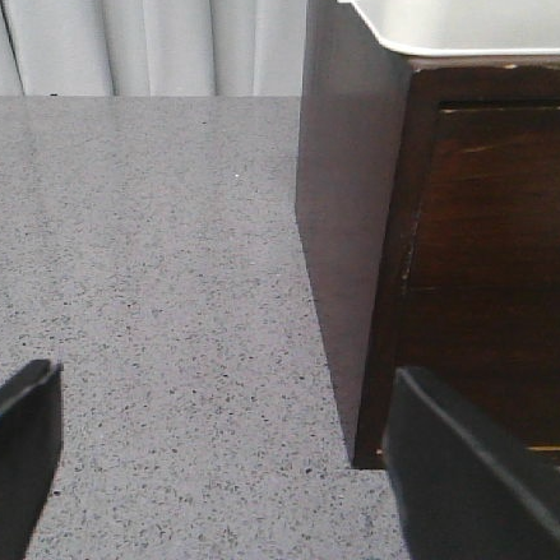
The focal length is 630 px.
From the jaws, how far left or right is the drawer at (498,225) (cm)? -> right by 10.6
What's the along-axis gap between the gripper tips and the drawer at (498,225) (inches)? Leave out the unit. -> 5.1
